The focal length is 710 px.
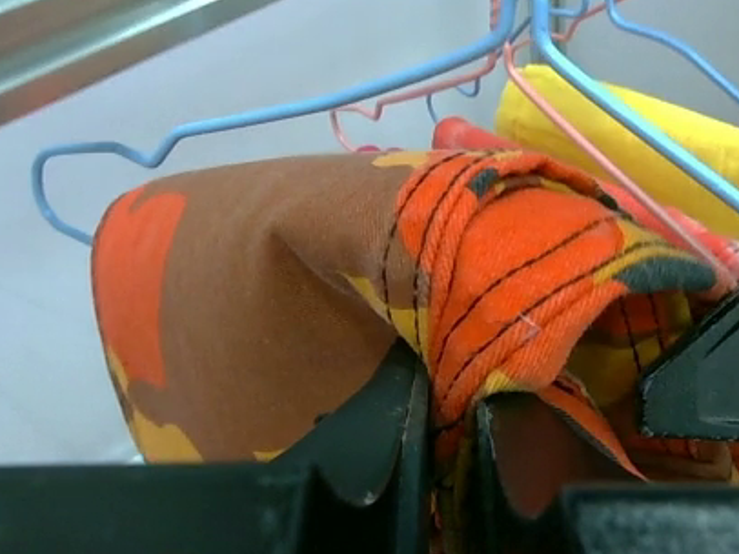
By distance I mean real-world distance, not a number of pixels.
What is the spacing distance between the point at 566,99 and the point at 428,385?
1.479 ft

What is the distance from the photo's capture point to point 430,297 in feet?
0.354

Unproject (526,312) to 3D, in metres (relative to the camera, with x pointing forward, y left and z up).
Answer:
(0.103, -0.023, -0.005)

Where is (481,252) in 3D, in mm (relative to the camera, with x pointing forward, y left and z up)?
(111, -18, 4)

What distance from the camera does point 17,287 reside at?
0.601 metres

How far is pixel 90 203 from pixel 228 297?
495mm

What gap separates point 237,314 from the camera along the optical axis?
5.99 inches

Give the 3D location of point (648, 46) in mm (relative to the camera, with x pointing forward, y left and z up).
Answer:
(735, -303, 250)

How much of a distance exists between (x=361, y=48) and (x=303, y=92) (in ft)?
0.247

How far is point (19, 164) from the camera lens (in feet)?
1.824

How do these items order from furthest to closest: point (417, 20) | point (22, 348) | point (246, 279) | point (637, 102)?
point (417, 20) → point (22, 348) → point (637, 102) → point (246, 279)

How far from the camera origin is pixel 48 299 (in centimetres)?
62.2

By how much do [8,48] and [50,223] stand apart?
0.405 meters

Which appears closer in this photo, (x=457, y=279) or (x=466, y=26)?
(x=457, y=279)

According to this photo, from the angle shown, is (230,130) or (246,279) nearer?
(246,279)

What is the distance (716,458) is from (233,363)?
0.364ft

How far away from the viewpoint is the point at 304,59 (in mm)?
659

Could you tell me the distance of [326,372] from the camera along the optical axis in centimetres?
14.3

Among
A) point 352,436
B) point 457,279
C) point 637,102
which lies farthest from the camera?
point 637,102

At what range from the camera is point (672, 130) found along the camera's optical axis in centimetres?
44.4

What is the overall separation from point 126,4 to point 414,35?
21.31 inches

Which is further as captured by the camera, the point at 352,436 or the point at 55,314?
the point at 55,314

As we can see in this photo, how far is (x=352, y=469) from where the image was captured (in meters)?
0.077
